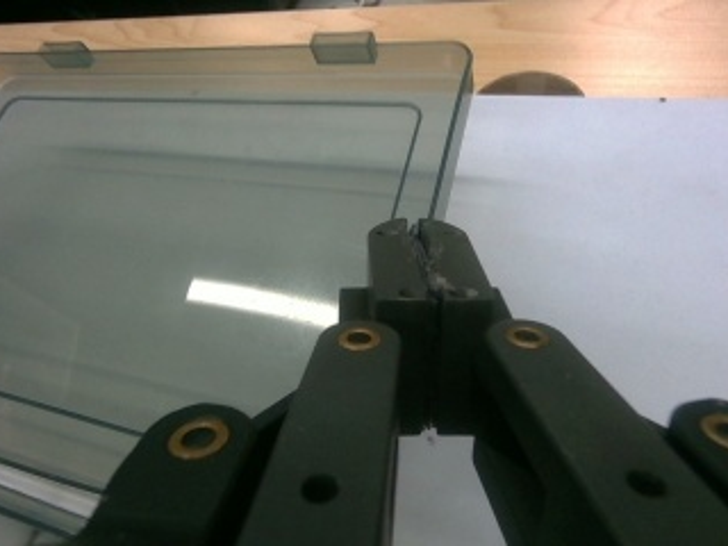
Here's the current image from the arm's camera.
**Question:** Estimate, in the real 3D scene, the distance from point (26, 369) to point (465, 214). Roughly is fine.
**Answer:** 16 centimeters.

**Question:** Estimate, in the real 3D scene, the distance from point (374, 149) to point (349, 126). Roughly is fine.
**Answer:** 2 centimeters.

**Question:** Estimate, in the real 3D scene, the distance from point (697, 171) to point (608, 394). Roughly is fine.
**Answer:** 13 centimeters.

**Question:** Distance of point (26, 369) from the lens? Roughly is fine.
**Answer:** 17 centimeters.

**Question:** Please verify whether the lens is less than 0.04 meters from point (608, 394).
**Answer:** No.

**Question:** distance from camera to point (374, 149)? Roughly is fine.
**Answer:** 19 centimeters.

